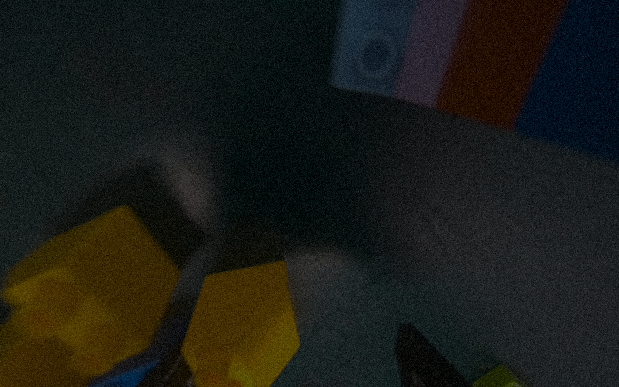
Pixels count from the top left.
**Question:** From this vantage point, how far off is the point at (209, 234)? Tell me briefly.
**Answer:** Around 8.6 cm.

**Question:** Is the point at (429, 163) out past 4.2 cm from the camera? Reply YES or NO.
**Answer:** YES

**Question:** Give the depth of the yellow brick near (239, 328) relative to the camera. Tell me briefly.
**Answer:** It's 6.8 cm away.

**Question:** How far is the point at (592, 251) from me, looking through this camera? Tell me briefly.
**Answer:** 11.9 cm from the camera.

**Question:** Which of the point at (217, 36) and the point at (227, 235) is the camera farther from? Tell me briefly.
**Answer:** the point at (227, 235)

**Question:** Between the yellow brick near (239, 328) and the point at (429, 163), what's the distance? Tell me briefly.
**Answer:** Around 7.7 cm.

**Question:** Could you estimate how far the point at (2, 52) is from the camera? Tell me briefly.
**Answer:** About 5.8 cm.

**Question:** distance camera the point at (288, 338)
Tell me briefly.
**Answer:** 8.3 cm, roughly.

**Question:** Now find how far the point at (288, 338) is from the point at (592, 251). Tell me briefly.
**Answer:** They're about 13.9 cm apart.

